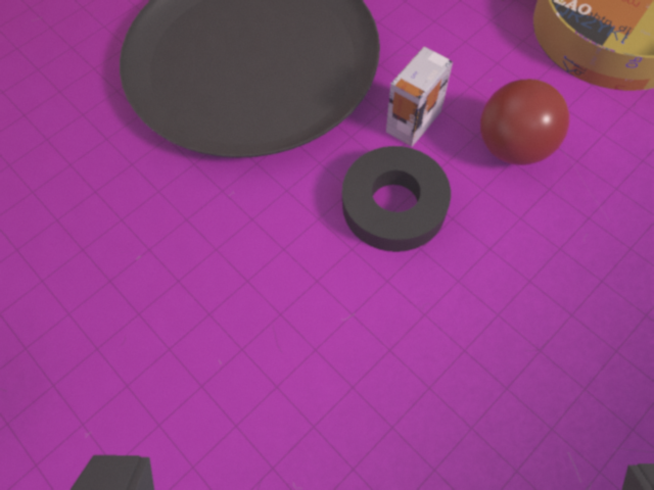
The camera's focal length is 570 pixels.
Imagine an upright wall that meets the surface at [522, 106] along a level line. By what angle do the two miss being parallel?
66 degrees
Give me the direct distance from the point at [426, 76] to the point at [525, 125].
7.0 cm
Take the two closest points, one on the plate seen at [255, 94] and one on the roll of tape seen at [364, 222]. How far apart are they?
3.2 cm
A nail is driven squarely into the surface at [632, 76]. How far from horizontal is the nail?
2 degrees
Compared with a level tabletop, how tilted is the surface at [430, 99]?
90 degrees
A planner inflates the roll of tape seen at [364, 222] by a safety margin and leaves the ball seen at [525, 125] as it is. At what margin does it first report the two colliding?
3.5 cm
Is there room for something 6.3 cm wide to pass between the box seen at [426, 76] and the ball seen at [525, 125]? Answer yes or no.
no
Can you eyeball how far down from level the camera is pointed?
65 degrees
